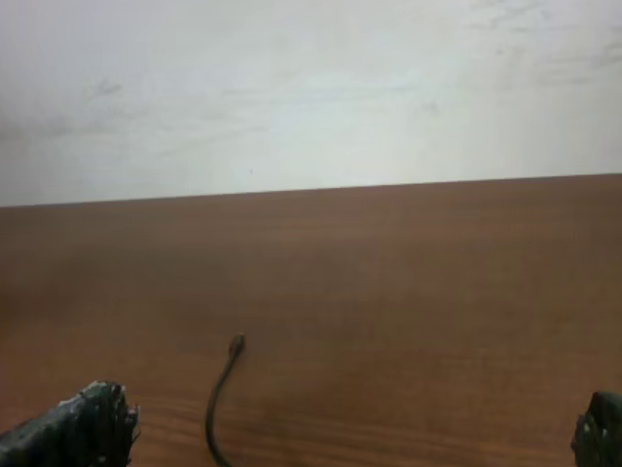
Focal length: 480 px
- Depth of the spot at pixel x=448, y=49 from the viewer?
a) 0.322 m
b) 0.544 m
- b
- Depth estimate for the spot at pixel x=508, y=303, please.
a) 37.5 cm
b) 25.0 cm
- a
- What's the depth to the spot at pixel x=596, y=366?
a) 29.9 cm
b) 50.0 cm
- a
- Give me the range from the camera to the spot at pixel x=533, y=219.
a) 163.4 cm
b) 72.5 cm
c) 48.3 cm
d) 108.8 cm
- c
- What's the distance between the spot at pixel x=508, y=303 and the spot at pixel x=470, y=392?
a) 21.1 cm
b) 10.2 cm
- b
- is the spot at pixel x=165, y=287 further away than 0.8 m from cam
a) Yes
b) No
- b
